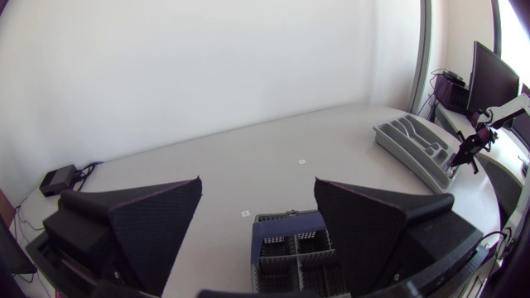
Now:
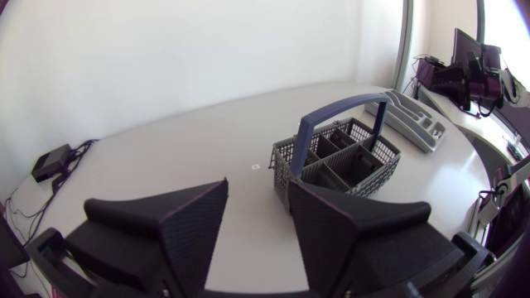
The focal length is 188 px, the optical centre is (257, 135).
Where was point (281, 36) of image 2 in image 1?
[287, 58]
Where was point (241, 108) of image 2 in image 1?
[241, 139]
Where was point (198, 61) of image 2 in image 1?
[196, 89]
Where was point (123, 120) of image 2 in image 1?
[124, 145]
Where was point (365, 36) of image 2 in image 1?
[380, 52]
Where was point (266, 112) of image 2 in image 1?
[266, 146]
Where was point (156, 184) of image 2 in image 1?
hidden
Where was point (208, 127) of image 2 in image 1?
[204, 161]
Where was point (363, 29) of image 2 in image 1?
[378, 45]
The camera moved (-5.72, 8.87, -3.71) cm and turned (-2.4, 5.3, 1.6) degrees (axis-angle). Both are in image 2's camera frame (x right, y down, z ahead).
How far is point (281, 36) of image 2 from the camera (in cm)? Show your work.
In image 1: (287, 58)
Lens distortion: too large to triangulate
Depth ≈ 69.8 cm
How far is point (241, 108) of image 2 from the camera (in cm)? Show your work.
In image 1: (241, 139)
Lens distortion: small
With the camera's turn undone = (241, 139) rotated by (2.4, -5.3, -1.6) degrees = (223, 132)
Shift in y = 132 − 108 = 24 px
Pixels from centre = 132 − 135 = -3 px
Depth = (focal length × move down − pixels from centre × move ahead) ÷ shift = (188 × 8.87 − (-3) × (-3.71)) ÷ 24 = (1667.56 − 11.13) ÷ 24 = 1656.43 ÷ 24 = 69.0 cm
